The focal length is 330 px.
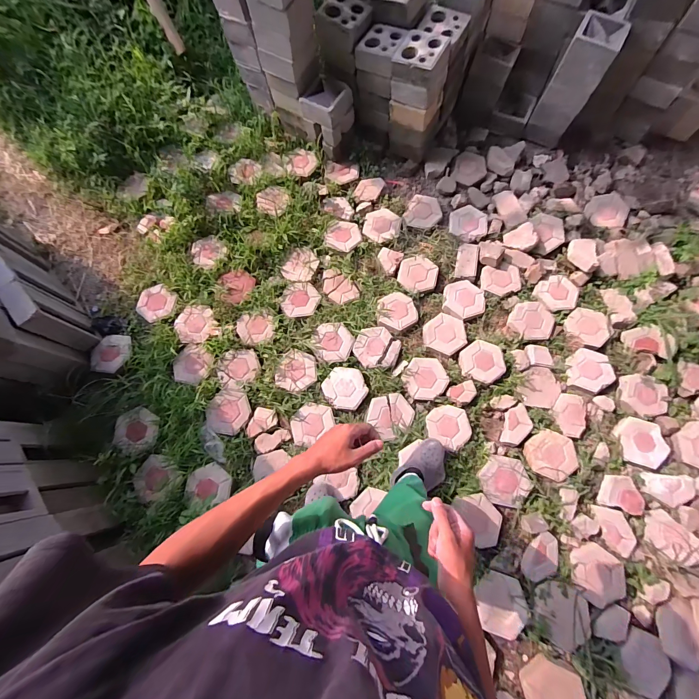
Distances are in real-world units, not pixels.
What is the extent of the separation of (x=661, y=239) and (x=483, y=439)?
1.345 meters

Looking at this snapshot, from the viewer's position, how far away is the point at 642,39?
4.806ft

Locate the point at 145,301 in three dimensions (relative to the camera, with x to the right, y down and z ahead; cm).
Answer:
(-102.1, -23.9, 165.1)

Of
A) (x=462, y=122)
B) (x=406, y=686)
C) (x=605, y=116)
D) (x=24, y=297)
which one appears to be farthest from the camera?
(x=462, y=122)

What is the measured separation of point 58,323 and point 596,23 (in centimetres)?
261.8

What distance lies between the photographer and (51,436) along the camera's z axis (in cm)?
122.2

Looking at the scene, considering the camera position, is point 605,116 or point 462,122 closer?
point 605,116

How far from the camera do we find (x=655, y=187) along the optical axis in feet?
5.826

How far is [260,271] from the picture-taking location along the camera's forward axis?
170.2cm

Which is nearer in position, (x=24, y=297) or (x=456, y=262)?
(x=24, y=297)

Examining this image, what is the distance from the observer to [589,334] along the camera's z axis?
62.69 inches

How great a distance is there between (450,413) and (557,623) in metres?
0.848

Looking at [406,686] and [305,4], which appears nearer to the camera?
[406,686]

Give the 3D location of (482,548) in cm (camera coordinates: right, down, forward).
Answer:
(54.5, 81.3, 134.8)

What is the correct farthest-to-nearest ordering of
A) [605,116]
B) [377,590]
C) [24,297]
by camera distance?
[605,116], [24,297], [377,590]

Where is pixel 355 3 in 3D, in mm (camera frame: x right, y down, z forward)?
(28, -1544, 1470)

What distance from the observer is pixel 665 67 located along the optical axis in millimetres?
1497

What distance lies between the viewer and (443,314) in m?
1.645

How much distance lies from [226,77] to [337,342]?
1.739 metres

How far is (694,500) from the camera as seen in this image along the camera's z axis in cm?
138.2

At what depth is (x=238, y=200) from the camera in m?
1.766

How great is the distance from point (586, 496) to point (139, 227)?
2.532 metres

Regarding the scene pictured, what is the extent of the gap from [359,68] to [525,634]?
2.498 m
